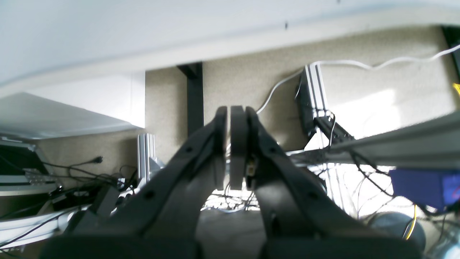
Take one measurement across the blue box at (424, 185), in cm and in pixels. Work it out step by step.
True span: about 4.4 cm
Opposite edges: (423, 204), (425, 169)
Apparent span = sqrt((425 - 423)^2 + (204 - 169)^2) = 35 px
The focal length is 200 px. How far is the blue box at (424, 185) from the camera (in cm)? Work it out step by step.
Distance = focal length * true span / apparent span = 200 * 4.4 / 35 = 25.1 cm
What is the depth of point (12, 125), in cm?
83.7
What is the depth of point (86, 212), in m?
0.54
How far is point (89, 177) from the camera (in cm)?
102.1
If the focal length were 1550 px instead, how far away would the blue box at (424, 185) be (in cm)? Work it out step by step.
Distance = focal length * true span / apparent span = 1550 * 4.4 / 35 = 194.9 cm
